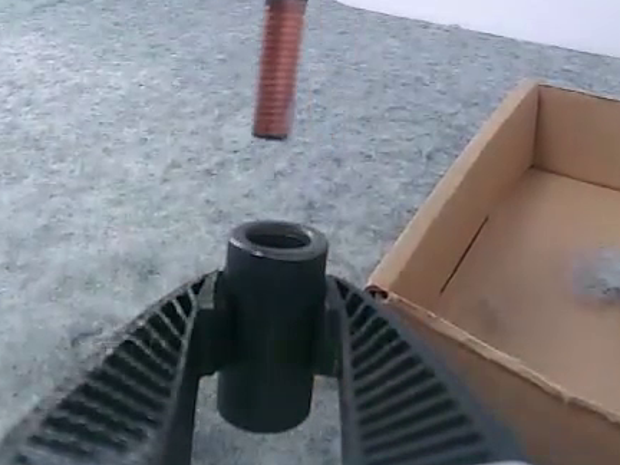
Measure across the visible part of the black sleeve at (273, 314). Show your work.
True size: about 3.7 cm
Edges: (273, 221), (273, 432)
Size in the image = 432 - 221 = 211 px
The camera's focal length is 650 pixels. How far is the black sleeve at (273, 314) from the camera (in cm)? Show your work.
Distance from the camera = focal length * true size / size in the image = 650 * 3.7 / 211 = 11.4 cm
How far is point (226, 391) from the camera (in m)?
0.116
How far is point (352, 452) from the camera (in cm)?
8.0
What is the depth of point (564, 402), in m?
0.136
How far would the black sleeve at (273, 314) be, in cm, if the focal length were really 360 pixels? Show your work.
Distance from the camera = focal length * true size / size in the image = 360 * 3.7 / 211 = 6.3 cm
